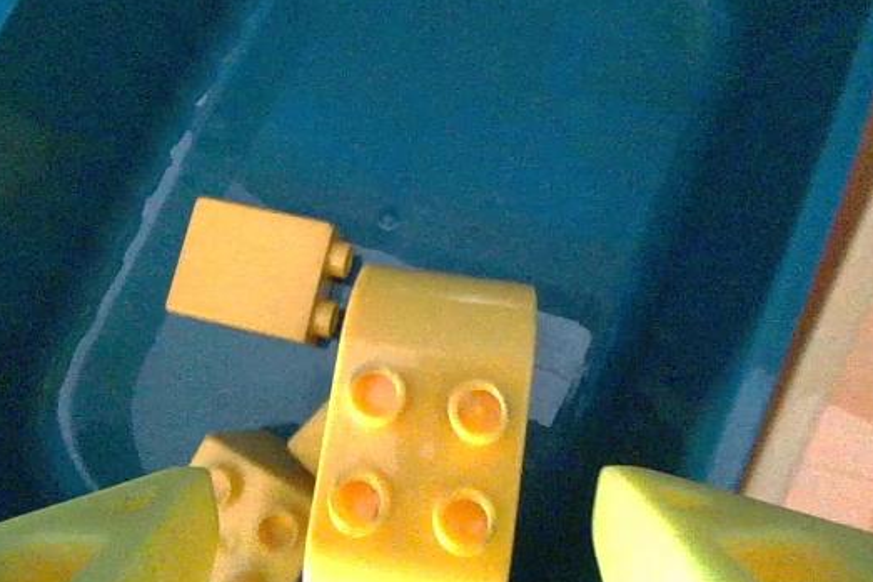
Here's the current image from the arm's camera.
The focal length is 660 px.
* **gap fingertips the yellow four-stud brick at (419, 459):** 1.3 cm
